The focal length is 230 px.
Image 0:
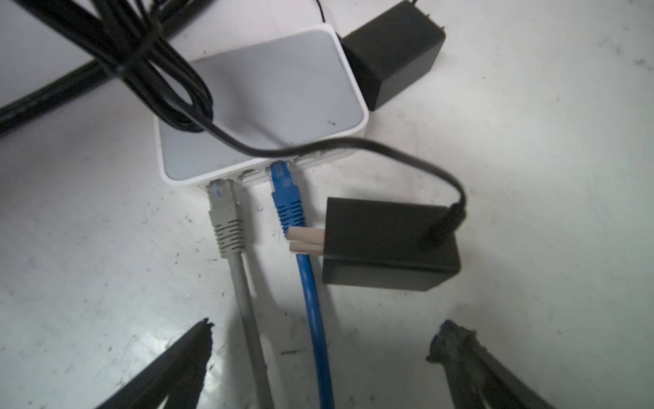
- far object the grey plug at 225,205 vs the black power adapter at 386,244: The grey plug.
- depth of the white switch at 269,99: 0.117 metres.
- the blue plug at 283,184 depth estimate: 0.114 metres.
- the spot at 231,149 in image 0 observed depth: 0.107 metres.
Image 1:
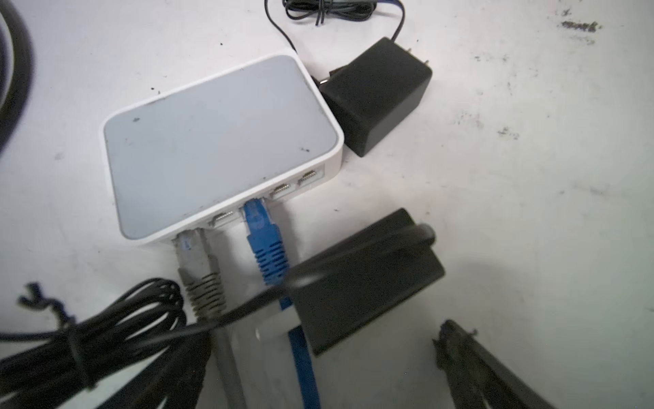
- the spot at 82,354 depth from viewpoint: 0.072 metres.
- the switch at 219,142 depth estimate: 0.107 metres.
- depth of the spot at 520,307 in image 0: 0.110 metres.
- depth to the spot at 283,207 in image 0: 0.112 metres.
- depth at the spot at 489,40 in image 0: 0.155 metres.
